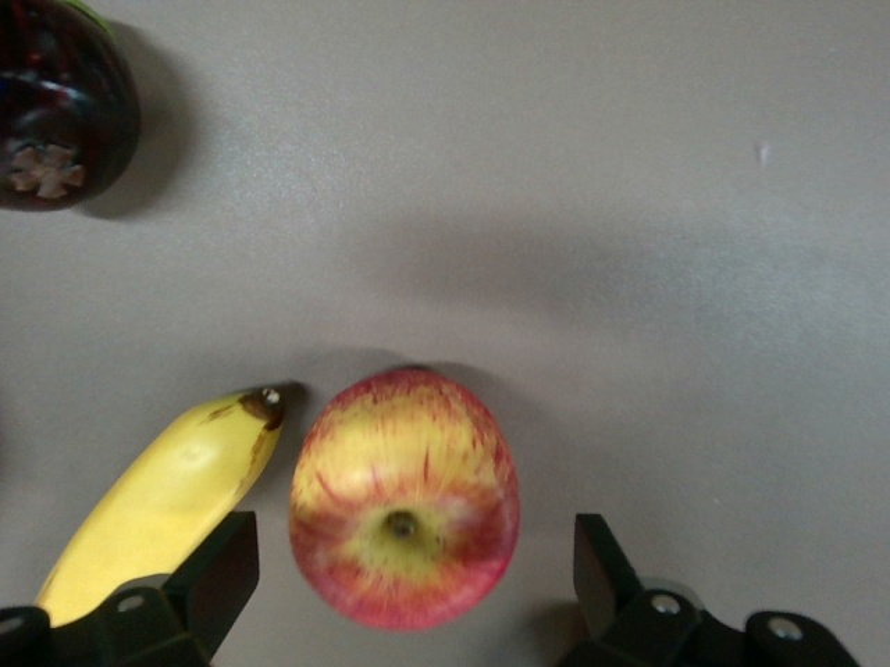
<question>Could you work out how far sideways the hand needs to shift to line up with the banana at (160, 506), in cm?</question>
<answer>8.3 centimeters left, more or less.</answer>
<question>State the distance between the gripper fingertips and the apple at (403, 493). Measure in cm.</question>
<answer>Around 3.2 centimeters to the apple at (403, 493).</answer>
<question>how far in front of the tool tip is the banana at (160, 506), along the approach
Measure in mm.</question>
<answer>The banana at (160, 506) is 9 millimeters ahead.</answer>
